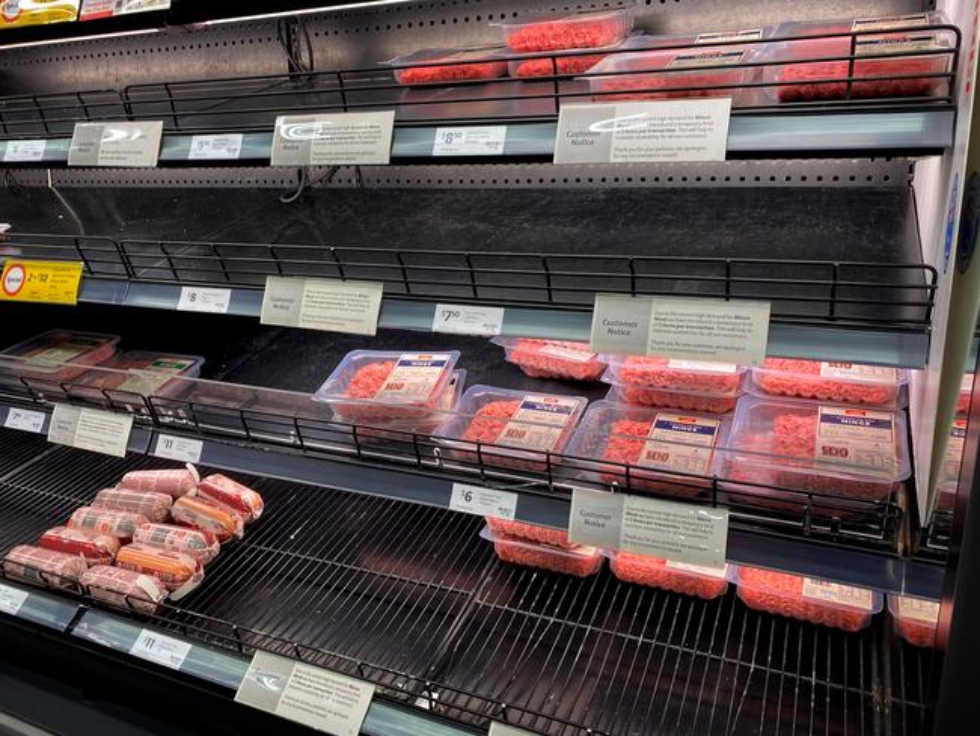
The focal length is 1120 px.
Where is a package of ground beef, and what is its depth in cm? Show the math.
Location: (867, 64)
Opposite edges: (765, 67), (950, 52)
Span in the image = sqrt((950 - 765)**2 + (67 - 52)**2) = 186 px
Real span ~ 19.9 cm
Depth = focal length * real span / span in the image = 1120 * 19.9 / 186 = 119.8 cm
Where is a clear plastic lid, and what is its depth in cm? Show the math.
Location: (820, 441)
Opposite edges: (731, 432), (908, 451)
Span in the image = sqrt((908 - 731)**2 + (451 - 432)**2) = 178 px
Real span ~ 22.3 cm
Depth = focal length * real span / span in the image = 1120 * 22.3 / 178 = 140.3 cm
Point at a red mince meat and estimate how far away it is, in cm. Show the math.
Location: (819, 385)
Opposite edges: (753, 373), (897, 397)
Span in the image = sqrt((897 - 753)**2 + (397 - 373)**2) = 146 px
Real span ~ 20.0 cm
Depth = focal length * real span / span in the image = 1120 * 20.0 / 146 = 153.4 cm
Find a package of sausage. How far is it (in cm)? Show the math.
Location: (180, 540)
Opposite edges: (136, 530), (220, 549)
Span in the image = sqrt((220 - 136)**2 + (549 - 530)**2) = 86 px
Real span ~ 13.7 cm
Depth = focal length * real span / span in the image = 1120 * 13.7 / 86 = 178.4 cm
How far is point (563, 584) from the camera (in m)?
1.682
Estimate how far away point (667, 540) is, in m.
1.324
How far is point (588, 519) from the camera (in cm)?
137.0
